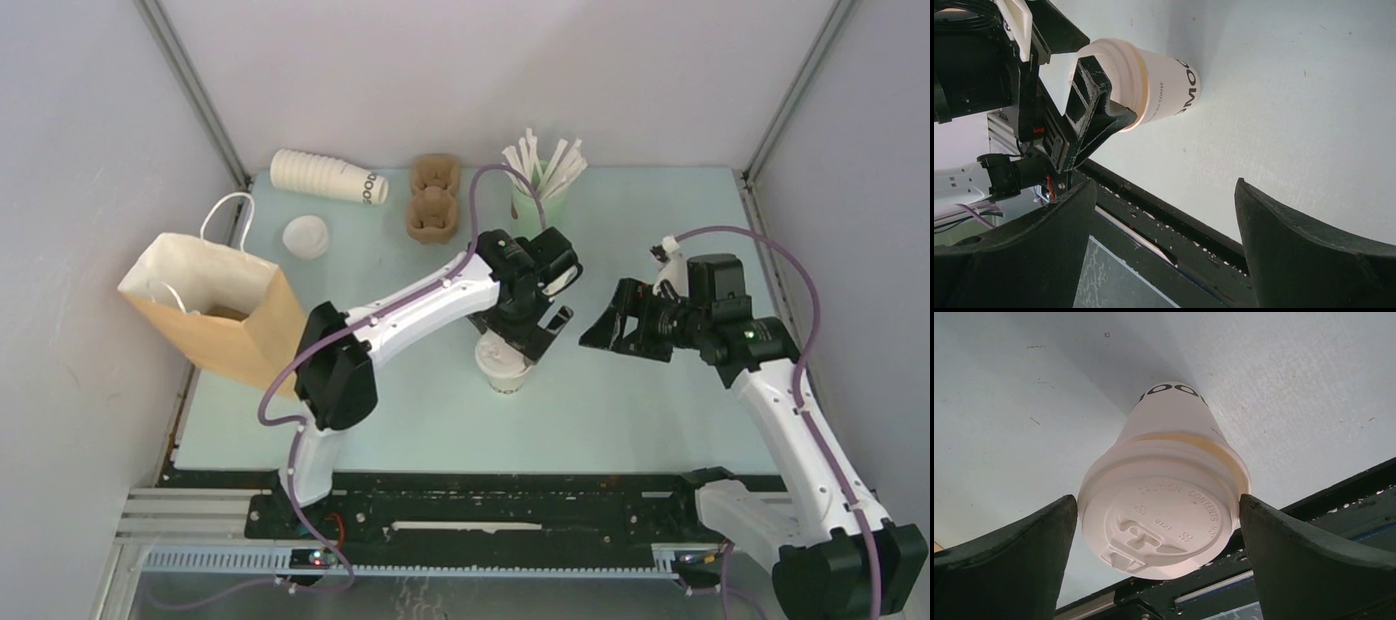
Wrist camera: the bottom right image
Q: The white lid at column 1164, row 517, left or right of the fingertips, and how much? Answer in a sentence.
A: I need to move sideways to line up with the white lid at column 1164, row 517, and the move is 0.3cm right.
Q: I want to know how far the white lid at column 1164, row 517 is from the camera. Answer in a sentence.
A: From where the picture was taken, the white lid at column 1164, row 517 is about 13.6cm away.
